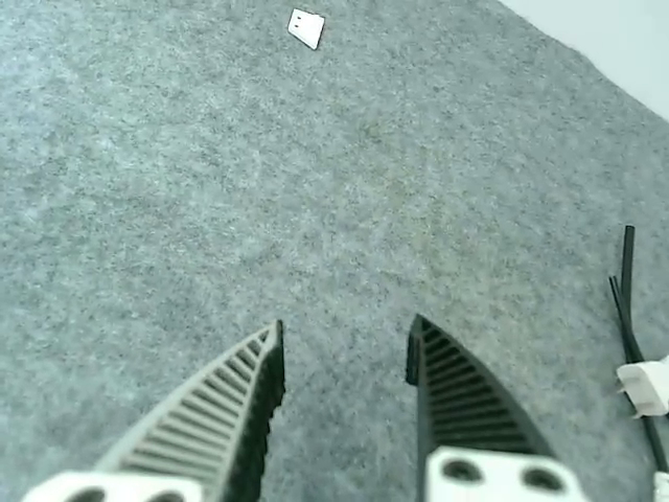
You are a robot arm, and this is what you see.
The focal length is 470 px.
pixel (391, 250) distance to camera (m):
0.23
depth of pixel (409, 133) (m):
0.27
pixel (446, 174) camera depth (m):
0.27
deeper object, pixel (339, 89) vs pixel (652, 64):
pixel (652, 64)
measured depth of pixel (337, 144) (m):
0.26
pixel (531, 296) z-depth (m):
0.24
